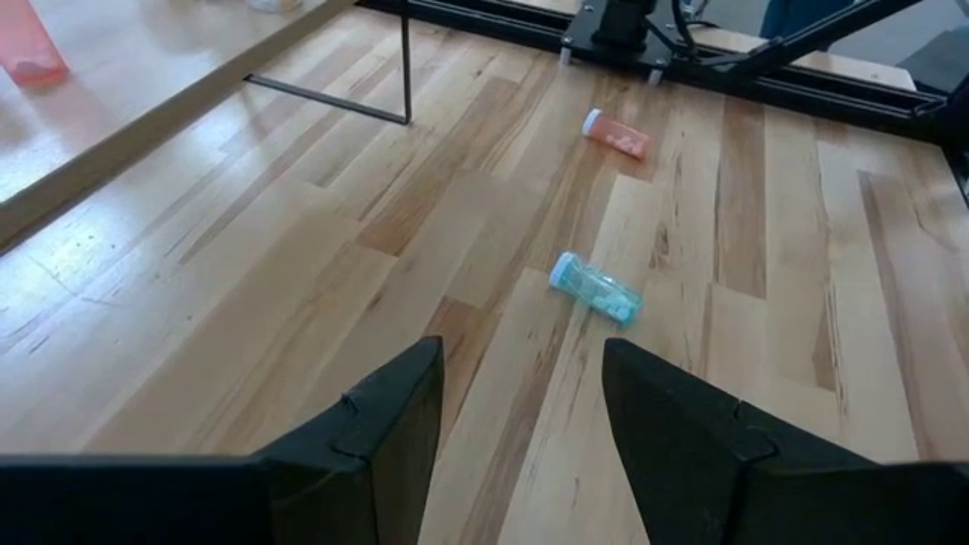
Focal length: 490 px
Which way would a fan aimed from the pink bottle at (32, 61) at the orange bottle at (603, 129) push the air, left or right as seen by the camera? right
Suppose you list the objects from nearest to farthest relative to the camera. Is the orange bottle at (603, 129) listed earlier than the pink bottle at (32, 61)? no
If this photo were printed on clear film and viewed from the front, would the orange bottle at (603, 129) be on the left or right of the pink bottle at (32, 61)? right
